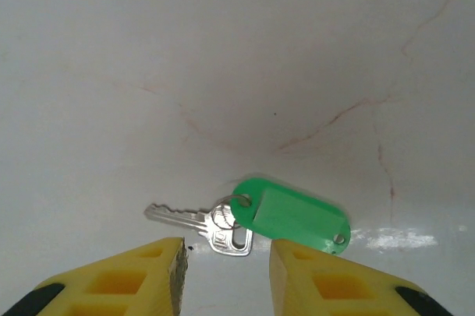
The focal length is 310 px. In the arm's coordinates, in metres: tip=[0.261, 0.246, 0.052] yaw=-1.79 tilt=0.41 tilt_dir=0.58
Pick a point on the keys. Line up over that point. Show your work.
Keys: at (210, 224)
Going straight down, the gripper lands at: (253, 209)
Offset right in the picture ≈ -0.020 m
Offset up in the picture ≈ -0.011 m
Picture right, in the arm's axes = (cos(yaw), sin(yaw)) = (cos(-1.79), sin(-1.79)) = (-0.217, -0.976)
Picture up, in the arm's axes = (-sin(yaw), cos(yaw)) = (0.976, -0.217)
Move = offset right · picture right + offset up · picture up = -0.020 · (-0.217, -0.976) + (-0.011) · (0.976, -0.217) = (-0.006, 0.022) m
Target = tip + move = (0.261, 0.246) + (-0.006, 0.022) = (0.255, 0.268) m
Length of the move = √((-0.006)² + 0.022²) = 0.023 m
Lined up already (within 0.02 m)? 0.023 ≥ 0.02, so no
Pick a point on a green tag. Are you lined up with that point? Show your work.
Green tag: at (292, 215)
Going straight down, the gripper lands at: (253, 209)
Offset right in the picture ≈ 0.016 m
Offset up in the picture ≈ -0.001 m
Picture right, in the arm's axes = (cos(yaw), sin(yaw)) = (cos(-1.79), sin(-1.79)) = (-0.217, -0.976)
Picture up, in the arm's axes = (-sin(yaw), cos(yaw)) = (0.976, -0.217)
Move = offset right · picture right + offset up · picture up = 0.016 · (-0.217, -0.976) + (-0.001) · (0.976, -0.217) = (-0.004, -0.015) m
Target = tip + move = (0.261, 0.246) + (-0.004, -0.015) = (0.257, 0.231) m
Length of the move = √((-0.004)² + (-0.015)²) = 0.016 m
Lined up (within 0.02 m)? 0.016 < 0.02, so yes
